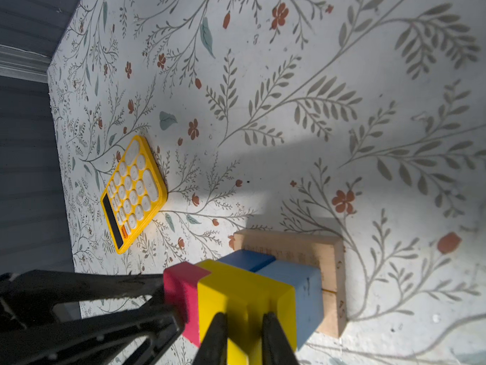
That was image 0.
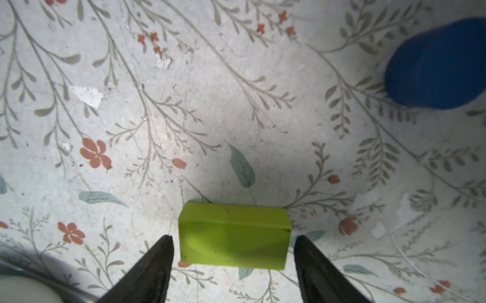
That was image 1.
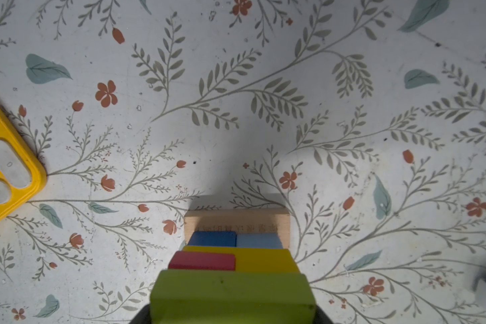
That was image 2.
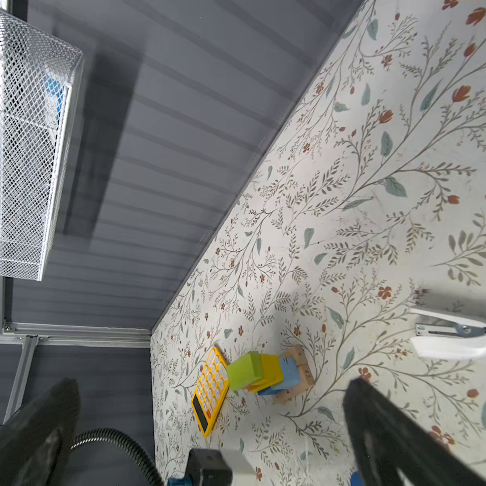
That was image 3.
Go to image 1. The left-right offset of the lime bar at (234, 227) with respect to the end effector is 1mm right.
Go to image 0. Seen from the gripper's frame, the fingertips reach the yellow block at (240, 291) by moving 1mm left, 6mm up and 10mm forward.
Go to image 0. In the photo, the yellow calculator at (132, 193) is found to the left of the gripper.
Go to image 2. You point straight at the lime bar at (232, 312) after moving 1mm right and 13mm up.
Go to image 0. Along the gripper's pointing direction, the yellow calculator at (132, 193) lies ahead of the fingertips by 188mm.
